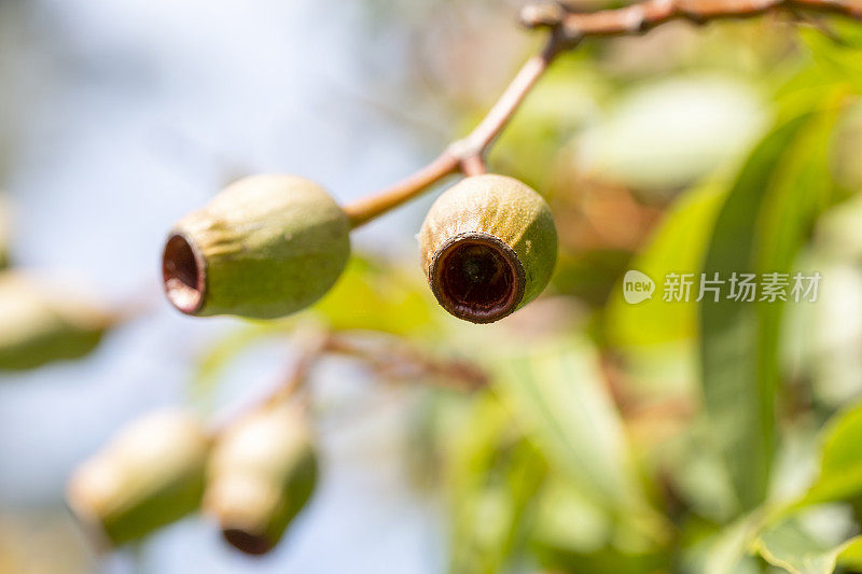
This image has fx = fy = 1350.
In this picture, how far from the camera is the out-of-focus leaf at (746, 324)? Answer in cm. Answer in a sentence. -> The distance between the camera and the out-of-focus leaf at (746, 324) comes out to 21.7 centimetres.
Which of the reddish brown stem at (460, 148) or the brown branch at (370, 355) is the shorter distance from the camera? Answer in a sentence. -> Weighing the reddish brown stem at (460, 148) against the brown branch at (370, 355) for camera distance, the nearer is the reddish brown stem.
What's the range from the camera to point (455, 295)? Answer in cm. Tell me briefly. -> The range from the camera to point (455, 295) is 15.9 centimetres.
Depth reading at the green seed pod at (256, 249)? Answer in cm. Answer in a sentence. -> The distance from the camera to the green seed pod at (256, 249) is 16.8 centimetres.
Estimate the real-world distance between the brown branch at (370, 355) and the out-of-focus leaf at (746, 324). Answer in cm. Reply in plain English. -> Straight-line distance, the brown branch at (370, 355) to the out-of-focus leaf at (746, 324): 8.0 centimetres.
What's the depth of point (603, 93) in this frame? Answer in cm. Answer in a sentence. -> From the look of it, point (603, 93) is 31.0 centimetres from the camera.
